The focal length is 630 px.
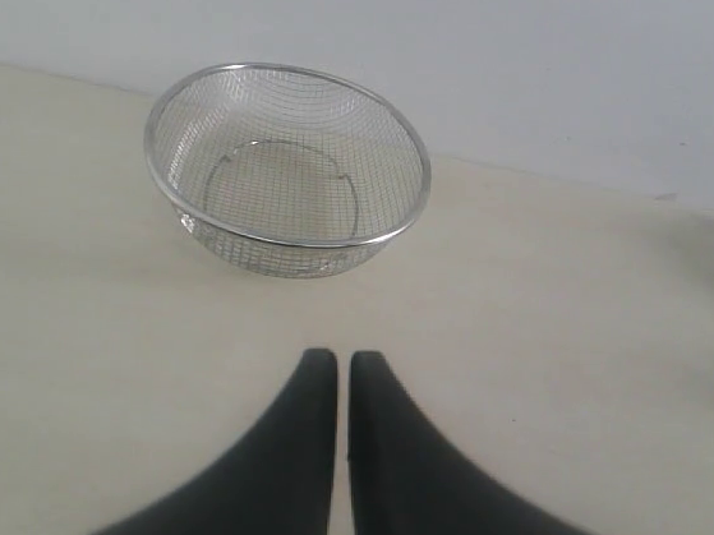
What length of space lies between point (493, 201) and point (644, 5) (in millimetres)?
216

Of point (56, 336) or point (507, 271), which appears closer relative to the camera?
point (56, 336)

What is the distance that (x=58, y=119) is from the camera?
22.06 inches

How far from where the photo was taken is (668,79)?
61.3cm

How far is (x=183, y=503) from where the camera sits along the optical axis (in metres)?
0.06

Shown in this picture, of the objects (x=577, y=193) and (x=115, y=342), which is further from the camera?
(x=577, y=193)

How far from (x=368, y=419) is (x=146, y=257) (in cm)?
37.5

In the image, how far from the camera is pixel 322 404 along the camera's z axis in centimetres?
8.9

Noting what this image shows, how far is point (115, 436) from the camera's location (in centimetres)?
31.5

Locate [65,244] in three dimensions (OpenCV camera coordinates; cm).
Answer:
(-19.5, -1.6, 42.3)

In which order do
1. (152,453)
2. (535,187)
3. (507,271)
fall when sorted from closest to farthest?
1. (152,453)
2. (507,271)
3. (535,187)

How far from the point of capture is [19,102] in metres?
0.57

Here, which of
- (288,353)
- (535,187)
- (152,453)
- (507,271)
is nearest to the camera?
(152,453)

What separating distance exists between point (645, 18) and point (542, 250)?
23.5 centimetres

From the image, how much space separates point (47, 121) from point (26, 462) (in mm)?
358

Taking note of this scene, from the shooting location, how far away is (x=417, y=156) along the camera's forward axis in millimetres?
508

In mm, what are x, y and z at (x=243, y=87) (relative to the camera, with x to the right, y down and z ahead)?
(-105, -167, 578)

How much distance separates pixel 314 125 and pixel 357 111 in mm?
47

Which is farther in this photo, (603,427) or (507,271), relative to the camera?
(507,271)

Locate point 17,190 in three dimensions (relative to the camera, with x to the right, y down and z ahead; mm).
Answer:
(-249, -56, 461)

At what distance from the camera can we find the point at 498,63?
0.60 m

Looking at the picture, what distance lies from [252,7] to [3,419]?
414mm

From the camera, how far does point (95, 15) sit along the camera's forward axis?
0.58m
